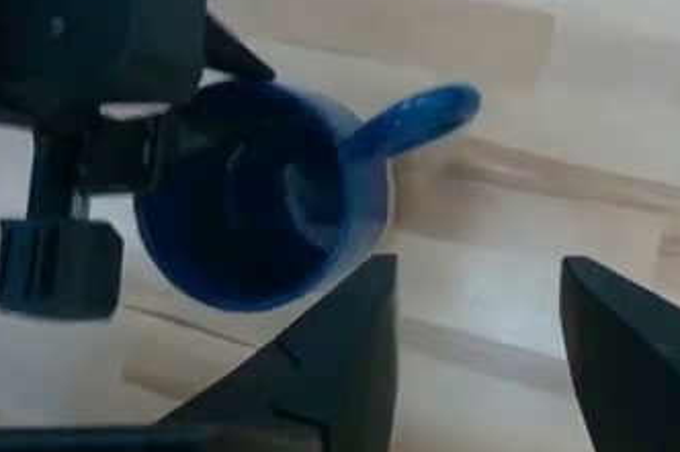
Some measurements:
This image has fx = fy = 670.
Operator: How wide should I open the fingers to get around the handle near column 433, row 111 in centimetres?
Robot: 2.2 centimetres
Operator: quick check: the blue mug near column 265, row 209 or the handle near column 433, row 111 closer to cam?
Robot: the handle
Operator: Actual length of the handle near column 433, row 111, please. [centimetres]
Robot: 6.2 centimetres
